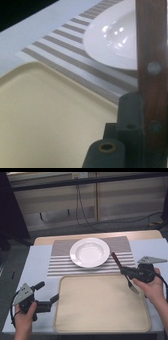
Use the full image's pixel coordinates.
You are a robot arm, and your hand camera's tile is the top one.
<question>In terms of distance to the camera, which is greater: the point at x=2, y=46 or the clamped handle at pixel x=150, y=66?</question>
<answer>the point at x=2, y=46</answer>
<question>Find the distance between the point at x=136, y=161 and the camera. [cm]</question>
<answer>7.1 centimetres</answer>
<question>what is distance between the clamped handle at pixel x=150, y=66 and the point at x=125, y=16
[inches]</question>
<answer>11.7 inches</answer>
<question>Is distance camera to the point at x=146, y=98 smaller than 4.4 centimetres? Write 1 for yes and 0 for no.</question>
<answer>0</answer>
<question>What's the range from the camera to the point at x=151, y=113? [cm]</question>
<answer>8.3 centimetres</answer>
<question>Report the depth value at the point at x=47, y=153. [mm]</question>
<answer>231 millimetres</answer>
